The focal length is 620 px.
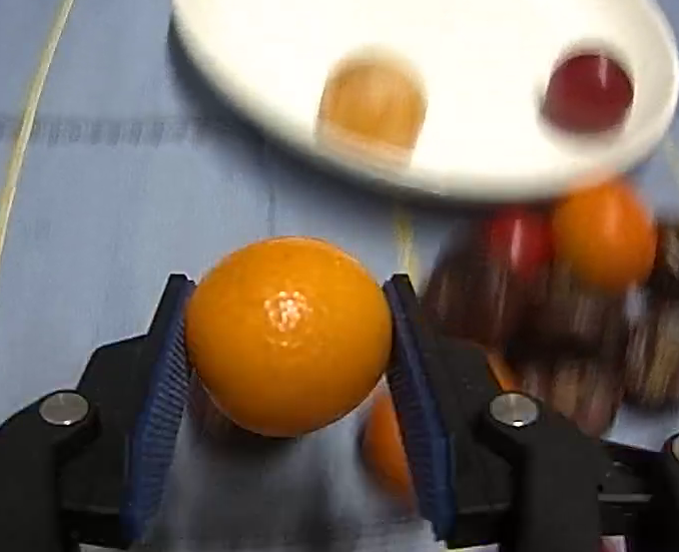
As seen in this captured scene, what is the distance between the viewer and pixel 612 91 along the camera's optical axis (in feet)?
0.785

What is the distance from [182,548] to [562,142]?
0.223 metres

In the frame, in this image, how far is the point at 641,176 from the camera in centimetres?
27.0

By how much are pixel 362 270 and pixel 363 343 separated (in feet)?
0.047

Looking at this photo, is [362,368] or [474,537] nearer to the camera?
[474,537]

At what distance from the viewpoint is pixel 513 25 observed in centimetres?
30.9

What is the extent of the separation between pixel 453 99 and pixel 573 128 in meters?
0.057

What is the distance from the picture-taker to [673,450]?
75 millimetres

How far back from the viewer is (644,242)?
0.683ft

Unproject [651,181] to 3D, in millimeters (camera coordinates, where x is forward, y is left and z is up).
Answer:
(270, -152, 38)

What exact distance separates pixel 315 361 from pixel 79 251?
0.149 metres

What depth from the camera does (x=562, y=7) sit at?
0.319 metres

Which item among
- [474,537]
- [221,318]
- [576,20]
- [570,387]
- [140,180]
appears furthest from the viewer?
[576,20]

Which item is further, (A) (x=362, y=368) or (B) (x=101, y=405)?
(A) (x=362, y=368)

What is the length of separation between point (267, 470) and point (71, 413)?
0.388ft

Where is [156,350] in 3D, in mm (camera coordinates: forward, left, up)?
(98, 29, -13)

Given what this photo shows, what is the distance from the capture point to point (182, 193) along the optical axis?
0.235 meters

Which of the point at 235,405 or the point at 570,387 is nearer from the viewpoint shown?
the point at 235,405

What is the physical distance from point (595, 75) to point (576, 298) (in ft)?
0.355

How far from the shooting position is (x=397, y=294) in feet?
0.393

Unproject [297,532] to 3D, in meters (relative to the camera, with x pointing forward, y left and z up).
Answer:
(0.181, 0.011, -0.081)

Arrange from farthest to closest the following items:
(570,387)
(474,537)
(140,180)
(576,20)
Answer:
(576,20)
(140,180)
(570,387)
(474,537)

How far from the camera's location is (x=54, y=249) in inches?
8.51
